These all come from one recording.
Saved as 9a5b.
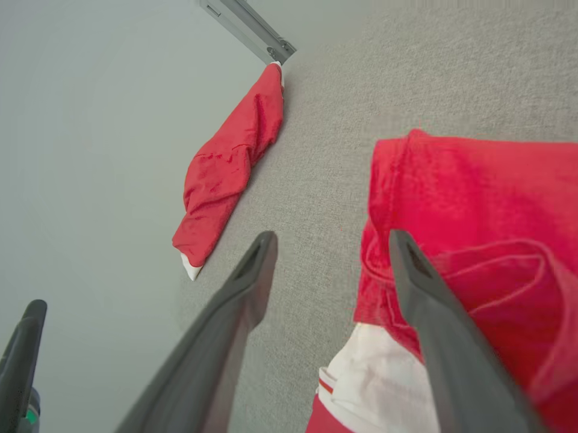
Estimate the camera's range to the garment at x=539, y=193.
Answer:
3.9 in
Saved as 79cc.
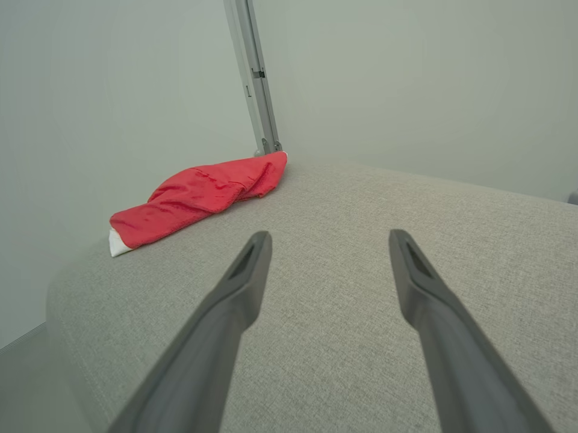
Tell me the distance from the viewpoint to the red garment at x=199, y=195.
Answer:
17.8 in
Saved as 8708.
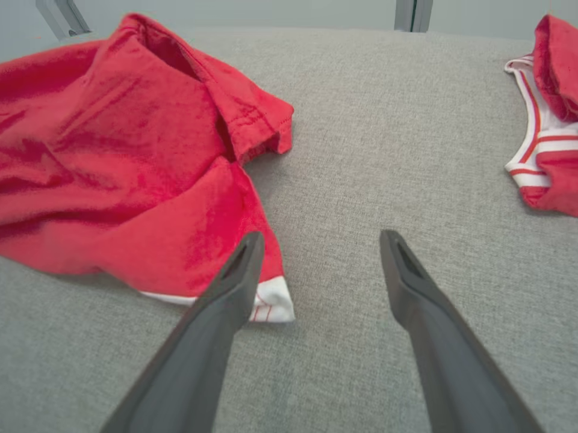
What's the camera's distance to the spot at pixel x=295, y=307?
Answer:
6.0 in
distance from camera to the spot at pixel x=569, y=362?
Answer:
4.6 in
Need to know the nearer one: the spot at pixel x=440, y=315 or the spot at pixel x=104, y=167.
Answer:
the spot at pixel x=440, y=315
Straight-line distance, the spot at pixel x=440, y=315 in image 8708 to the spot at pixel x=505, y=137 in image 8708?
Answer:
7.3 in
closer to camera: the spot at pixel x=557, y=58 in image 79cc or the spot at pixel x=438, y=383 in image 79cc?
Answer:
the spot at pixel x=438, y=383 in image 79cc
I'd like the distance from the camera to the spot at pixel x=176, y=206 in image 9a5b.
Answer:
31.8 in
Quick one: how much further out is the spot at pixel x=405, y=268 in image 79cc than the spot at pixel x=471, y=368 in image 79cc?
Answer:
1.1 in
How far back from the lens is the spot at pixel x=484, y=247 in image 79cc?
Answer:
11.3 in
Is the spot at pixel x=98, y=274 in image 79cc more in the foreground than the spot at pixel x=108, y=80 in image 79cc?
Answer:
yes
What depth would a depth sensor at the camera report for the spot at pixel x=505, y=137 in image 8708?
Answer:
7.6 in
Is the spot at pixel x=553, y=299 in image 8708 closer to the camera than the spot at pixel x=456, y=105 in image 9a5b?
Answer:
yes
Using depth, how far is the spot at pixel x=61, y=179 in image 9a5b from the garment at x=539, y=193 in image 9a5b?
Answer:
32.4 in
